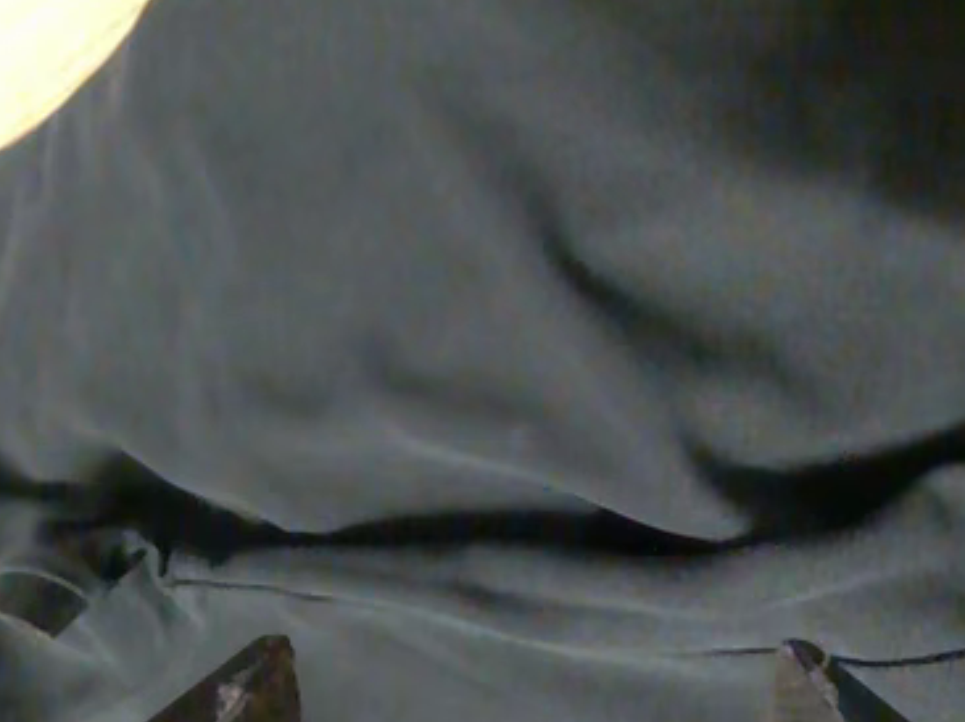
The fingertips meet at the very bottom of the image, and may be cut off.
Question: how much further does the gripper need to advance to be level with the dark fabric at (599,304)
[cm] No need to be exact.
Answer: 11

Question: If the jaws kept going straight ahead, would they pass within 4 centimetres of the dark fabric at (599,304)? (yes/no)
Answer: yes

